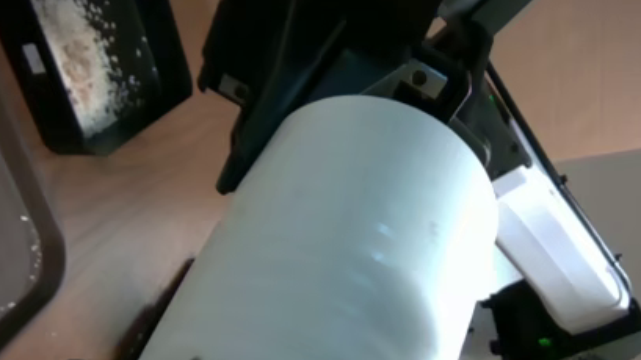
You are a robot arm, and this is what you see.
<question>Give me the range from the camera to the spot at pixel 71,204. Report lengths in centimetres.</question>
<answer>About 46.6 centimetres.</answer>
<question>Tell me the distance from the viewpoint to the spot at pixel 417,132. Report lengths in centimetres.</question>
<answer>Depth: 12.4 centimetres.</answer>
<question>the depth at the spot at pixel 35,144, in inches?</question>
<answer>About 17.0 inches.</answer>
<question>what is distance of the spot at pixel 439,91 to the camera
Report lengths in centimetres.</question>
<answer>It's roughly 19.6 centimetres from the lens.</answer>
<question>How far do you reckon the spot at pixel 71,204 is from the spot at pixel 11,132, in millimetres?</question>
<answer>They're about 93 millimetres apart.</answer>
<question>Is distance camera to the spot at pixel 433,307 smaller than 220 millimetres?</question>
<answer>yep</answer>
